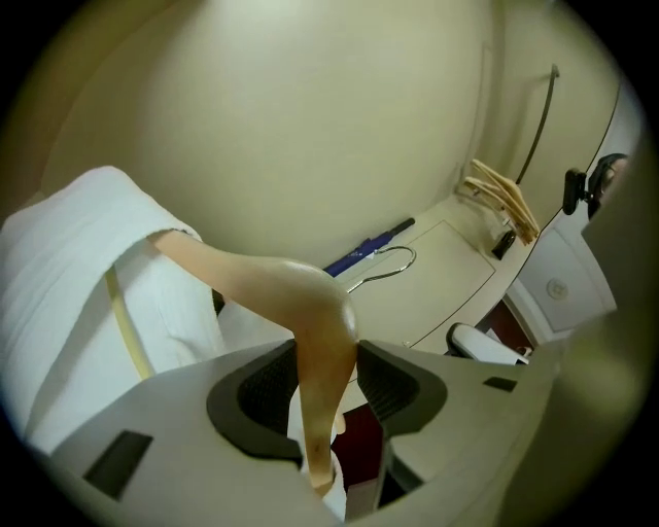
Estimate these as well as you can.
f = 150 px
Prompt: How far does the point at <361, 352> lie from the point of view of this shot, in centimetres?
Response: Its depth is about 8.2 cm.

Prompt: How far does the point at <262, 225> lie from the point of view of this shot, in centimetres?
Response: Its depth is about 40.2 cm.

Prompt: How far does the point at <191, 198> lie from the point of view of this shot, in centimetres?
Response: Its depth is about 26.1 cm.

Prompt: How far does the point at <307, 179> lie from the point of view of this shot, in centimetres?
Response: Its depth is about 36.1 cm.

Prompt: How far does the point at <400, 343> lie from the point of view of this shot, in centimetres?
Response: Its depth is about 51.2 cm.

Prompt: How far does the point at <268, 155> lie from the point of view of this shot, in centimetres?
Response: Its depth is about 28.1 cm.

